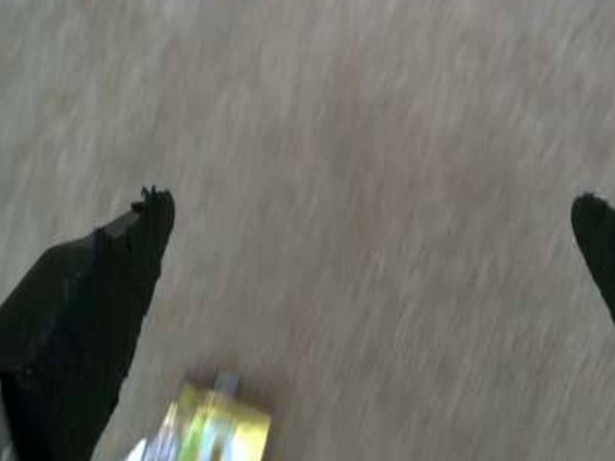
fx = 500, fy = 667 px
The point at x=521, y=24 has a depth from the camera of 28 centimetres.
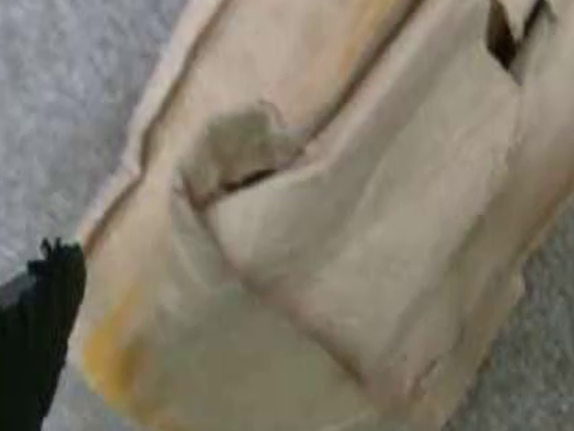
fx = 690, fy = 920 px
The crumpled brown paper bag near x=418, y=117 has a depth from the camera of 13 centimetres.
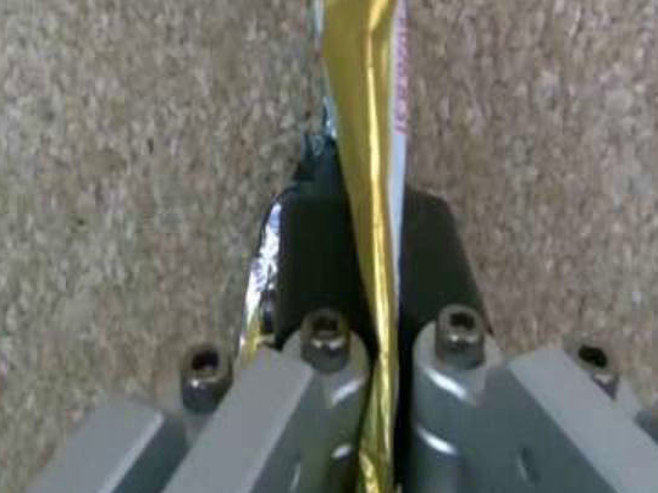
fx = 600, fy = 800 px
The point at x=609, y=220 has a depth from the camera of 14 centimetres.
